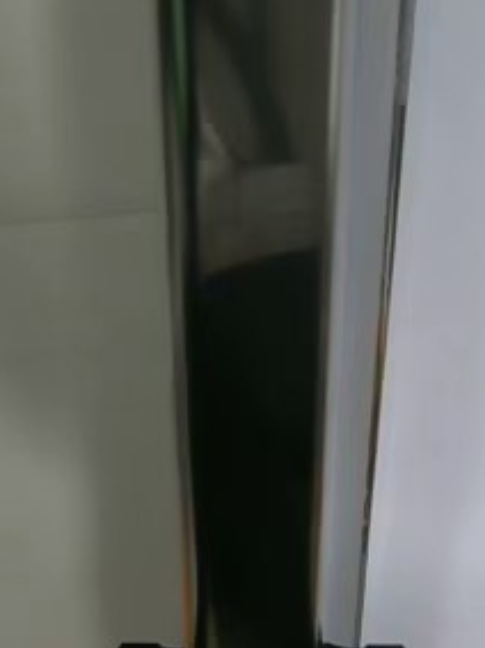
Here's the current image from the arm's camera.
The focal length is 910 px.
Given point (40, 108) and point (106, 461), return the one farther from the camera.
Point (106, 461)
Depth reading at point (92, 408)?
4.6 inches
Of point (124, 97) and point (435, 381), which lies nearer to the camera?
Point (124, 97)
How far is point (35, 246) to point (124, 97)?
0.8 inches
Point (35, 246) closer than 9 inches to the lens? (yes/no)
Yes
